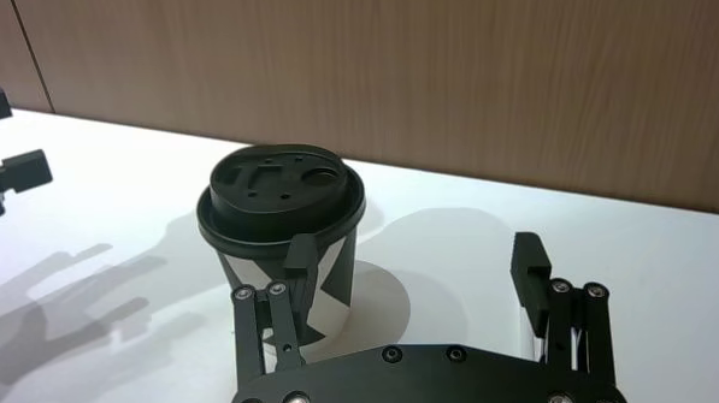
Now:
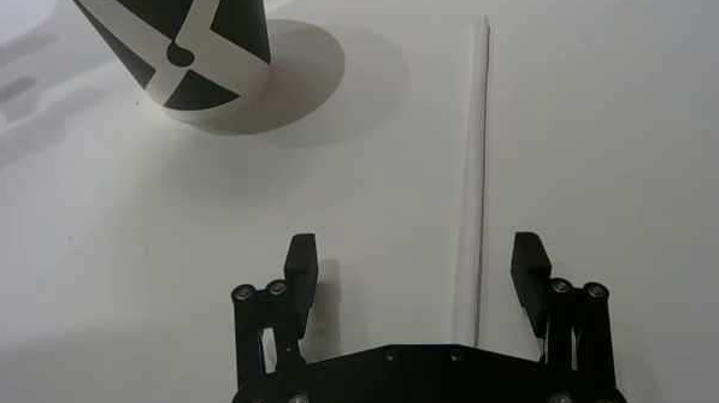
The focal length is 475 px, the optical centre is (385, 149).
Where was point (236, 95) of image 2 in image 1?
[323, 336]
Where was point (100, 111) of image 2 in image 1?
[201, 337]
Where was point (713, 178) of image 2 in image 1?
out of view
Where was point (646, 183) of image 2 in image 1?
out of view
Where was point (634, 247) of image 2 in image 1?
out of view
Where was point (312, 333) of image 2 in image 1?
out of view
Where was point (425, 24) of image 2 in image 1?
[475, 274]
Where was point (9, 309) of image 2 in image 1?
out of view
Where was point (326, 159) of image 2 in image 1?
hidden
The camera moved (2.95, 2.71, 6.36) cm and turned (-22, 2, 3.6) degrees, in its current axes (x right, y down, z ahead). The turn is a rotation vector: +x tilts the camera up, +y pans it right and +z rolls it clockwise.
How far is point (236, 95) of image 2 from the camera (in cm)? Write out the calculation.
In image 1: (323, 336)
Lens distortion: small
With the camera's turn undone = (323, 336) rotated by (22, -2, -3.6) degrees = (316, 149)
Shift in x = 316 − 236 = 80 px
Pixels from centre = 316 − 385 = -69 px
Depth = (focal length × move right − pixels from centre × move ahead) / shift = (475 × 2.95 − (-69) × 6.36) / 80 = (1401.25 − (-438.84)) / 80 = 1840.09 / 80 = 23.0 cm
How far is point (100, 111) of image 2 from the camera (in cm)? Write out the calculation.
In image 1: (201, 337)
Lens distortion: small
With the camera's turn undone = (201, 337) rotated by (22, -2, -3.6) degrees = (202, 158)
Shift in x = 202 − 100 = 102 px
Pixels from centre = 202 − 385 = -183 px
Depth = (focal length × move right − pixels from centre × move ahead) / shift = (475 × 2.95 − (-183) × 6.36) / 102 = (1401.25 − (-1163.88)) / 102 = 2565.13 / 102 = 25.1 cm
